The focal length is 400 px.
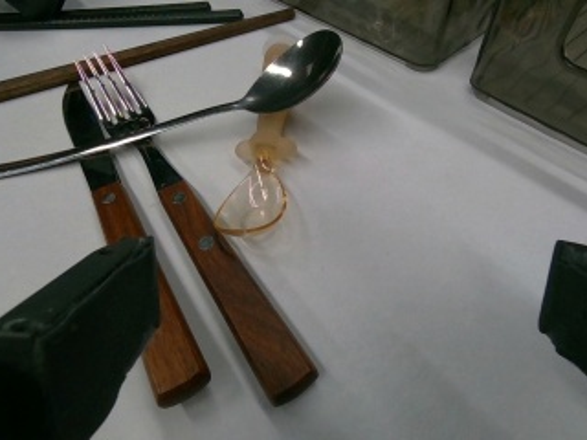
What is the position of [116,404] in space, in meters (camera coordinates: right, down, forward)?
(-0.054, 0.056, 0.123)

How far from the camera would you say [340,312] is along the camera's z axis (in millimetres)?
135

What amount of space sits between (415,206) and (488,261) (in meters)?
0.03

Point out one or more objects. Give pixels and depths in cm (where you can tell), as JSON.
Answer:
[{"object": "clear amber plastic spoon", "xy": [257, 184]}, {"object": "metal spoon", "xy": [197, 110], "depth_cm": 20.7}, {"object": "fork", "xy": [222, 283], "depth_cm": 13.7}, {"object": "knife", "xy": [171, 343], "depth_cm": 12.4}]

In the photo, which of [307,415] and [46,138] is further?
[46,138]

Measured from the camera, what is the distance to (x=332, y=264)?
0.15 metres

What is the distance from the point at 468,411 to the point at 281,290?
69 mm

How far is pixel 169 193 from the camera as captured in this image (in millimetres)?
165

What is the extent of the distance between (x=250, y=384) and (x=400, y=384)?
0.05m

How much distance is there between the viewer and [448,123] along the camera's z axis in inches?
7.30

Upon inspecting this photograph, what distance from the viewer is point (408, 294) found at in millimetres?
136

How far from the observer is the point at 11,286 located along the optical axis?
0.501 ft

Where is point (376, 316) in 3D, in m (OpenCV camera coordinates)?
(0.028, 0.032, 0.133)

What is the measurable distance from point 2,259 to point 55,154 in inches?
2.14

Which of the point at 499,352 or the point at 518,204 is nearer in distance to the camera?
the point at 499,352

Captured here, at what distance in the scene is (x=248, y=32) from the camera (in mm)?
250

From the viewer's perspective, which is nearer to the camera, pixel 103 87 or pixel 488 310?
pixel 488 310

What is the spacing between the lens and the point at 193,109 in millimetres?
208
